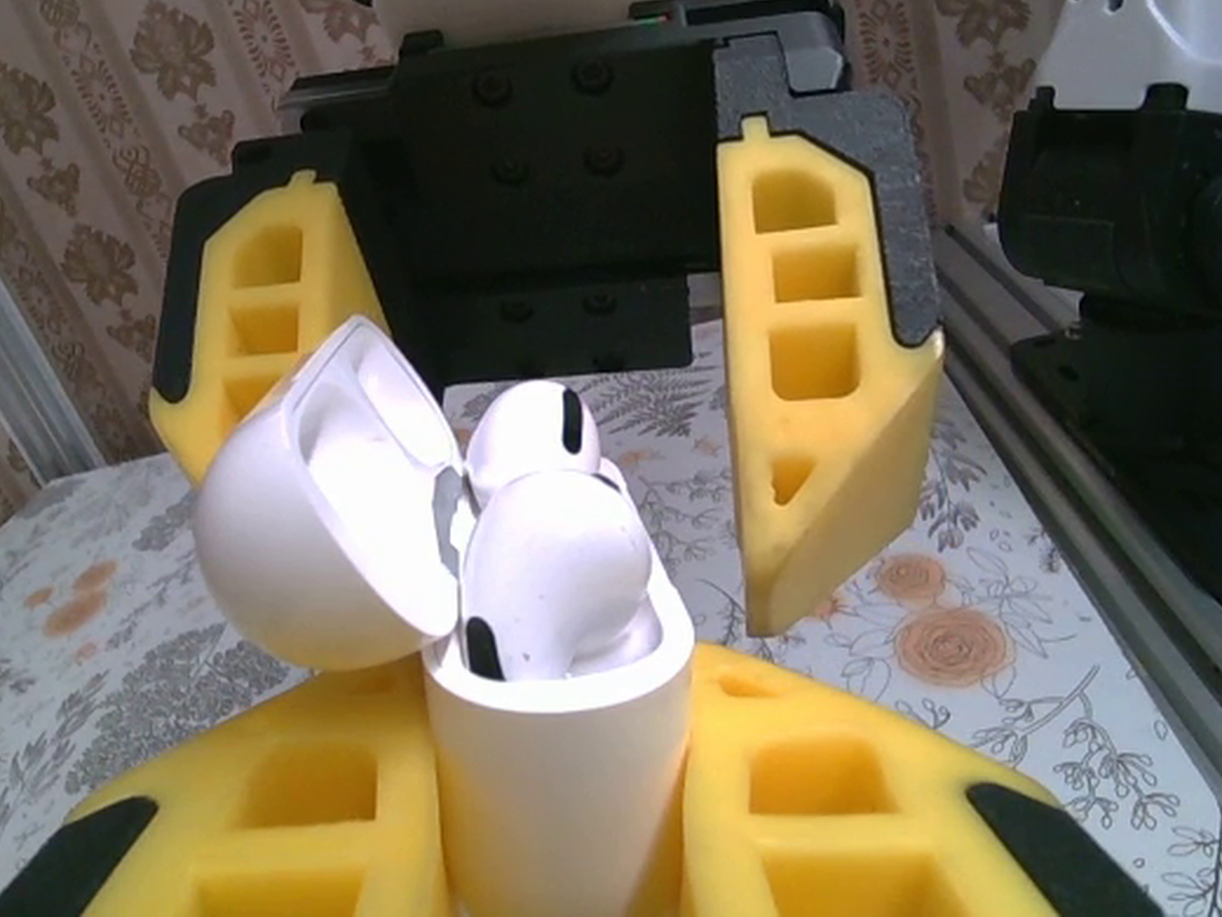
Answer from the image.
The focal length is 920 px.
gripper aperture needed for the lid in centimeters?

It measures about 2.2 centimeters.

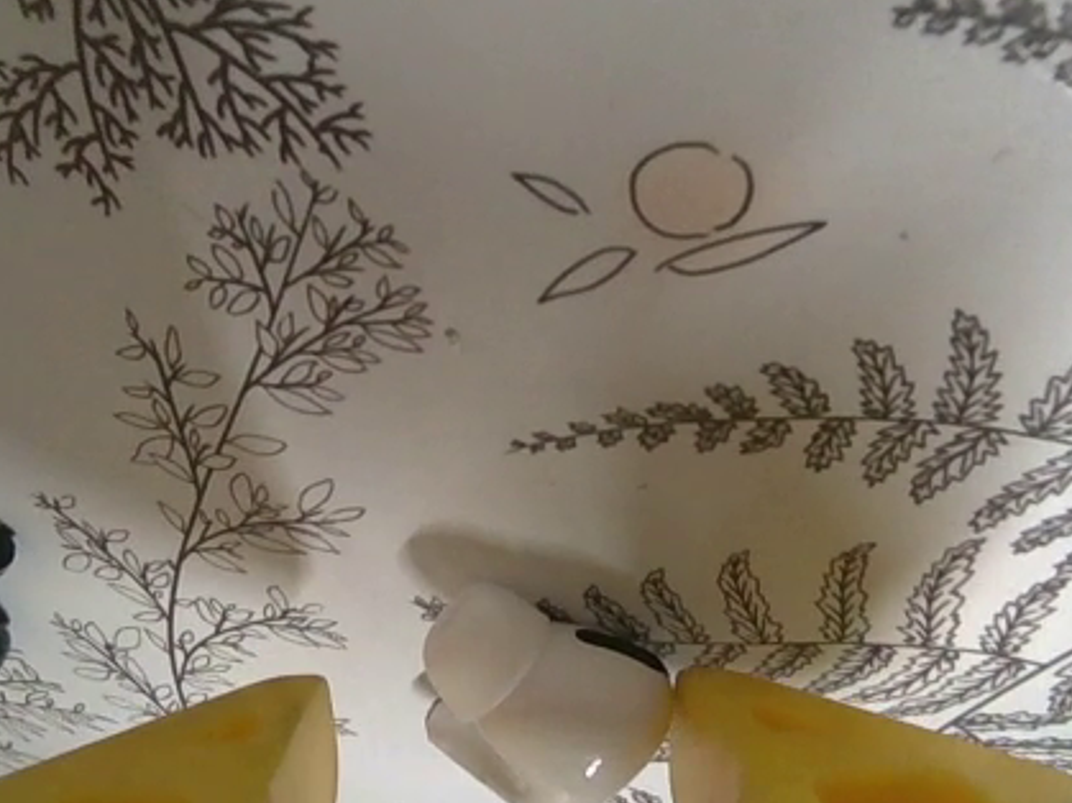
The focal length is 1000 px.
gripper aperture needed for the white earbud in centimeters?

It measures about 2.2 centimeters.

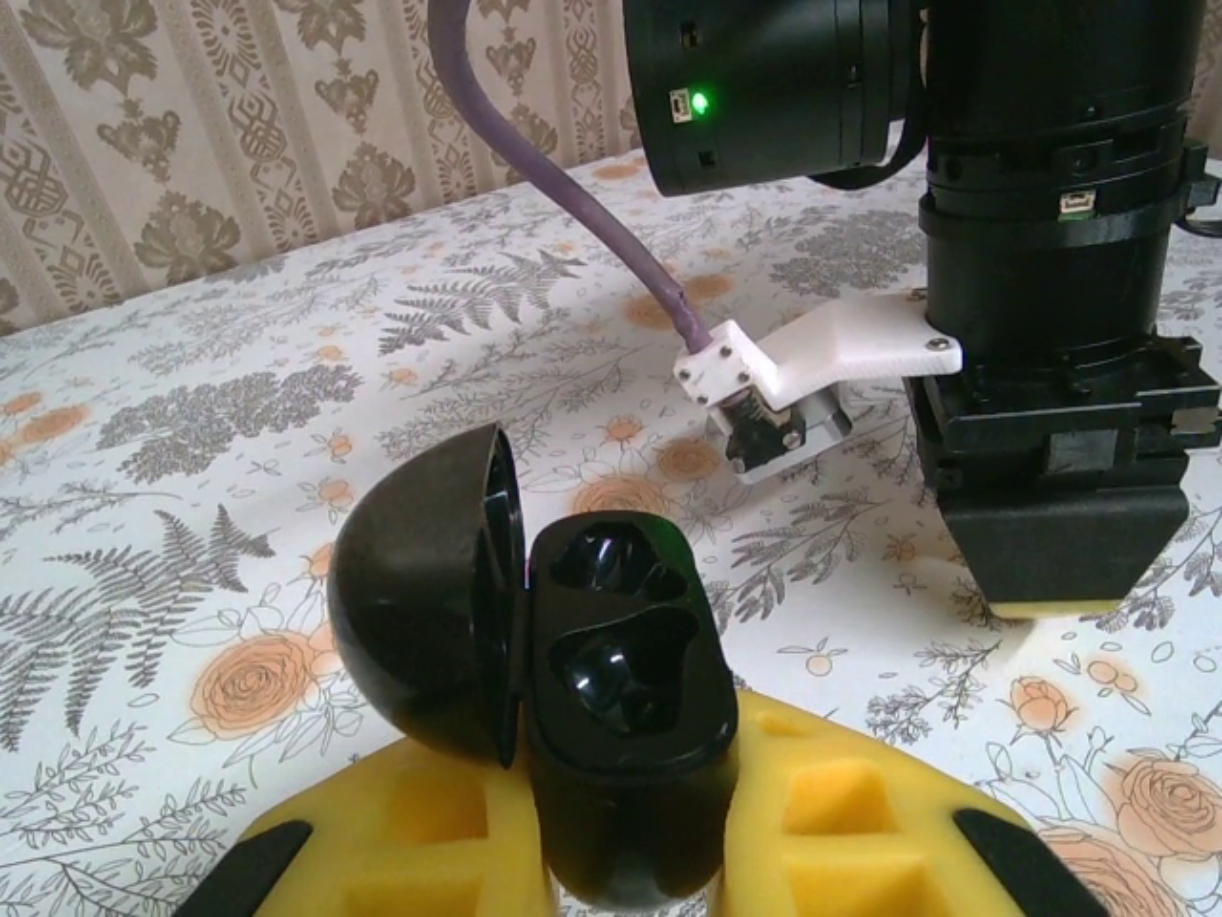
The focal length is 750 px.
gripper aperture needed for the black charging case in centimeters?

It measures about 4.7 centimeters.

